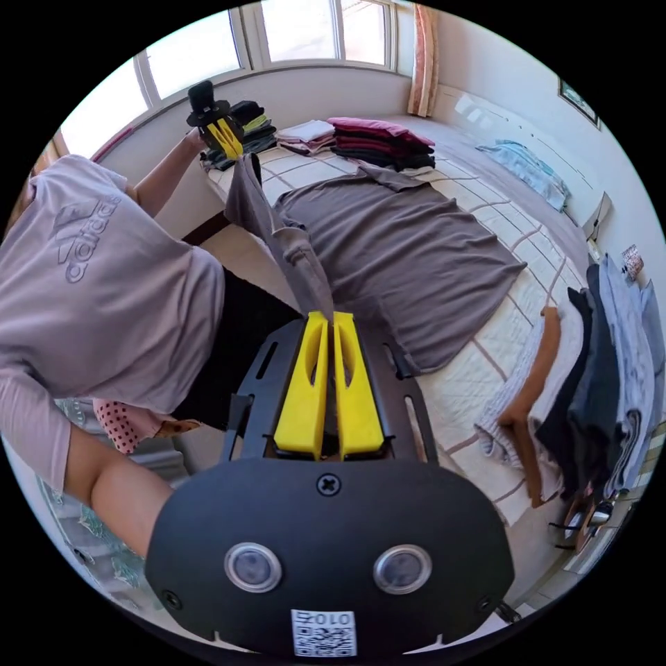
### What distance separates the point at <172, 273> from the shirt @ <395, 243>? Use a full sentence.
The straight-line distance between the point at <172, 273> and the shirt @ <395, 243> is 449 millimeters.

### Which is farther from the spot the photo was taken from, the point at <172, 273> or the shirt @ <395, 243>? Use a full sentence.
Of the point at <172, 273> and the shirt @ <395, 243>, the one with the larger depth is the shirt @ <395, 243>.

### Could you figure out which of the point at <266, 261> and the point at <255, 310> is farther away? Use a full sentence.
Checking the point at <266, 261> against the point at <255, 310>, the farther from the camera turns out to be the point at <266, 261>.

### Report the depth value at the point at <344, 252>. Use a full sentence.
In camera coordinates, the point at <344, 252> has a depth of 381 millimeters.

